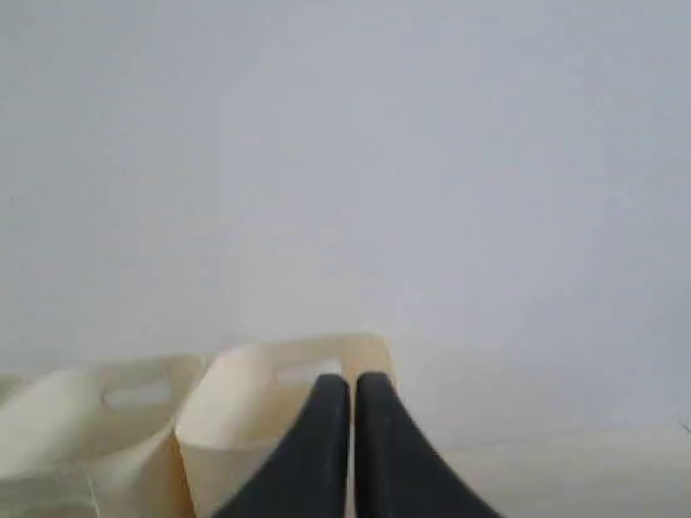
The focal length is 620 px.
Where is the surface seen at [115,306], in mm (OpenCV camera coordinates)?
(-248, 51, 678)

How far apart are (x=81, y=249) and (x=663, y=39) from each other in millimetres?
638

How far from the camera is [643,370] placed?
69.4cm

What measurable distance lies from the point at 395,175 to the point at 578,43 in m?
0.225

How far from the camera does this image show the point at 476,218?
2.169 feet

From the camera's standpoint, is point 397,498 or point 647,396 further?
point 647,396

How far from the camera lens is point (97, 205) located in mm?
656

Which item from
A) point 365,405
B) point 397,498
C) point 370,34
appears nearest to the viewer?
point 397,498

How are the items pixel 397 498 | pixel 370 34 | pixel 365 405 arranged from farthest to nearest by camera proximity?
pixel 370 34 → pixel 365 405 → pixel 397 498

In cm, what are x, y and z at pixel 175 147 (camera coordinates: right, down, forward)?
(-17.5, -11.5, 64.3)

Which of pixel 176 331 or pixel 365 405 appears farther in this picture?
pixel 176 331

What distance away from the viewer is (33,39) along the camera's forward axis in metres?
0.621

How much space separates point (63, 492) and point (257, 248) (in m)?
0.297

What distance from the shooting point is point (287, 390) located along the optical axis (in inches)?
27.20

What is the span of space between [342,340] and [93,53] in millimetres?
388

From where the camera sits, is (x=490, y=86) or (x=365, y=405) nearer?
(x=365, y=405)

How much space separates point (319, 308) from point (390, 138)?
0.199 meters

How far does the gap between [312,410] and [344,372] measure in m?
0.593

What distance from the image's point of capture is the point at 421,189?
0.654 metres

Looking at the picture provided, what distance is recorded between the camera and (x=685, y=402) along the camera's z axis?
70.1 cm

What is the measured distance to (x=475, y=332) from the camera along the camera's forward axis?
0.686 m

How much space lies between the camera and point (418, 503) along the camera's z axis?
7.4 cm

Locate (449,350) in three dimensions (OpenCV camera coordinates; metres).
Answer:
(0.117, 0.102, 0.691)
